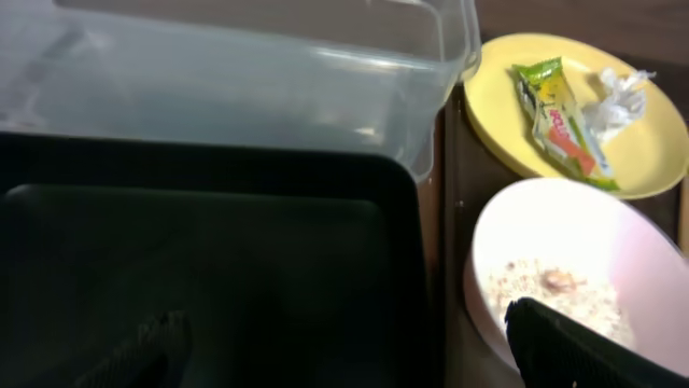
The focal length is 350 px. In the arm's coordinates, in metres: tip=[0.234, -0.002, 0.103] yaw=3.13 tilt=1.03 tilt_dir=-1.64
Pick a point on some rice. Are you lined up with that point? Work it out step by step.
Rice: pixel (579, 296)
Spot straight below the gripper: (322, 366)
Gap right in the picture ≈ 0.159 m
Gap up in the picture ≈ 0.042 m
Picture right, in the arm's axes = (cos(yaw), sin(yaw)) = (cos(3.13), sin(3.13)) = (-1.000, 0.012)
Picture up, in the arm's axes = (-sin(yaw), cos(yaw)) = (-0.012, -1.000)
Move = gap right · picture right + gap up · picture up = 0.159 · (-1.000, 0.012) + 0.042 · (-0.012, -1.000) = (-0.160, -0.040) m
Goal = tip + move = (0.234, -0.002) + (-0.160, -0.040) = (0.074, -0.042) m
Distance to move = √((-0.160)² + (-0.040)²) = 0.165 m
Lined up (within 0.02 m)? 0.165 ≥ 0.02, so no
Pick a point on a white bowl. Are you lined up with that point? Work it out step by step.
White bowl: pixel (551, 220)
Spot straight below the gripper: (322, 366)
Gap right in the picture ≈ 0.145 m
Gap up in the picture ≈ 0.087 m
Picture right, in the arm's axes = (cos(yaw), sin(yaw)) = (cos(3.13), sin(3.13)) = (-1.000, 0.012)
Picture up, in the arm's axes = (-sin(yaw), cos(yaw)) = (-0.012, -1.000)
Move = gap right · picture right + gap up · picture up = 0.145 · (-1.000, 0.012) + 0.087 · (-0.012, -1.000) = (-0.146, -0.085) m
Goal = tip + move = (0.234, -0.002) + (-0.146, -0.085) = (0.088, -0.087) m
Distance to move = √((-0.146)² + (-0.085)²) = 0.169 m
Lined up (within 0.02 m)? 0.169 ≥ 0.02, so no
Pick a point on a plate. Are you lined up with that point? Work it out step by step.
Plate: pixel (647, 151)
Spot straight below the gripper: (322, 366)
Gap right in the picture ≈ 0.258 m
Gap up in the picture ≈ 0.163 m
Picture right, in the arm's axes = (cos(yaw), sin(yaw)) = (cos(3.13), sin(3.13)) = (-1.000, 0.012)
Picture up, in the arm's axes = (-sin(yaw), cos(yaw)) = (-0.012, -1.000)
Move = gap right · picture right + gap up · picture up = 0.258 · (-1.000, 0.012) + 0.163 · (-0.012, -1.000) = (-0.260, -0.160) m
Goal = tip + move = (0.234, -0.002) + (-0.260, -0.160) = (-0.026, -0.162) m
Distance to move = √((-0.260)² + (-0.160)²) = 0.305 m
Lined up (within 0.02 m)? 0.305 ≥ 0.02, so no
